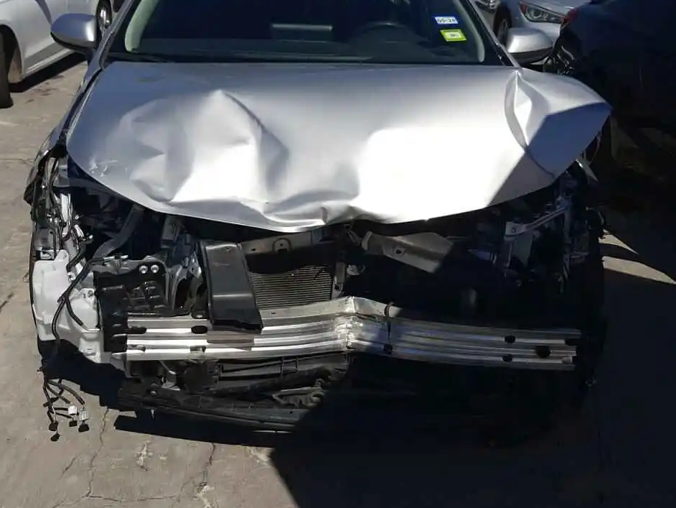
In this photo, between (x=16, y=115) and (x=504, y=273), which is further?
(x=16, y=115)

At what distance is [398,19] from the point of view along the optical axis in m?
3.58

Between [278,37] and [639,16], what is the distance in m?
2.76

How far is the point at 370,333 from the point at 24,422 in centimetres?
143

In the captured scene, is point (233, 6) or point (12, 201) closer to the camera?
point (233, 6)

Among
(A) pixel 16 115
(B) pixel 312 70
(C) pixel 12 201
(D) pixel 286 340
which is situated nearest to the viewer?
(D) pixel 286 340

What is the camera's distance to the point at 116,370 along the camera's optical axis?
3146 millimetres

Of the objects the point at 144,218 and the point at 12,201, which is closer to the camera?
the point at 144,218

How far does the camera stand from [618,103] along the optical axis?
197 inches

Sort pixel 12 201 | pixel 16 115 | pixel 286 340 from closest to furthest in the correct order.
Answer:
1. pixel 286 340
2. pixel 12 201
3. pixel 16 115

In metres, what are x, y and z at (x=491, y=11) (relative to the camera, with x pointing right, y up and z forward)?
(1.74, 2.75, 8.96)

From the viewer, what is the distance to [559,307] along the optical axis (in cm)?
254

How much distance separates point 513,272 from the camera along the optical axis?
102 inches

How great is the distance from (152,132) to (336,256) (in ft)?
2.33

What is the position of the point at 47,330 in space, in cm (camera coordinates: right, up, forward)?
(-90, -24, 246)

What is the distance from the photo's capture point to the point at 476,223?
266 centimetres

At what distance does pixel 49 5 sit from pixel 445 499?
6769 mm

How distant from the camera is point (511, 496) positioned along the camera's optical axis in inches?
108

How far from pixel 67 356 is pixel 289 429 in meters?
0.95

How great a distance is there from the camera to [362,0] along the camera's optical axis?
11.8 ft

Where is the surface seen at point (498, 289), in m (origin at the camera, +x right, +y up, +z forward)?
(0.50, -0.11, 2.52)

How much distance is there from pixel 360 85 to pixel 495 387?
44.0 inches

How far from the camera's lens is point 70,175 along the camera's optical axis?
2.63 metres
